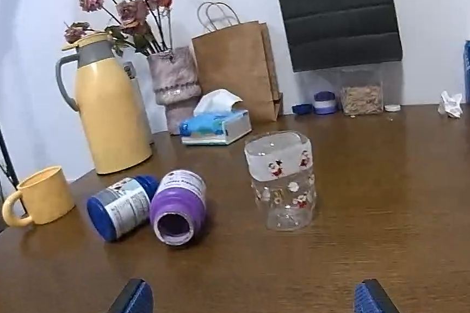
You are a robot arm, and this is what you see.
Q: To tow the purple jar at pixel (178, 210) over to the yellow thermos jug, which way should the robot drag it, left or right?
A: left
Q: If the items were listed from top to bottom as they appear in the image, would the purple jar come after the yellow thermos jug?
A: yes
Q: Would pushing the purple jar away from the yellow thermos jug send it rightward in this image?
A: yes
